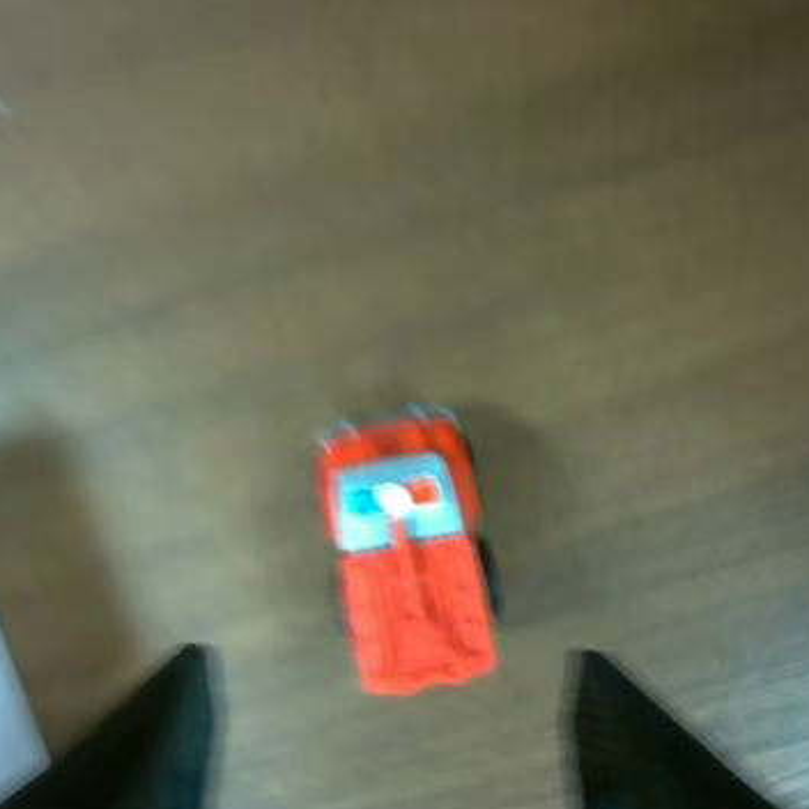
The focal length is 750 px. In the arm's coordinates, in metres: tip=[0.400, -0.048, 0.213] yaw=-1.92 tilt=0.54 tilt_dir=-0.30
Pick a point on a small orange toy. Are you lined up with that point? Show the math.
Small orange toy: pixel (401, 488)
Spot straight below the gripper: (403, 566)
Error right in the image ≈ -0.001 m
Error up in the image ≈ 0.026 m
Image right, in the arm's axes = (cos(yaw), sin(yaw)) = (cos(-1.92), sin(-1.92)) = (-0.342, -0.940)
Image up, in the arm's axes = (-sin(yaw), cos(yaw)) = (0.940, -0.342)
Move = error right · image right + error up · image up = -0.001 · (-0.342, -0.940) + 0.026 · (0.940, -0.342) = (0.025, -0.008) m
Target = tip + move = (0.400, -0.048) + (0.025, -0.008) = (0.425, -0.056) m
Length of the move = √(0.025² + (-0.008)²) = 0.026 m
Lined up (within 0.02 m)? 0.026 ≥ 0.02, so no
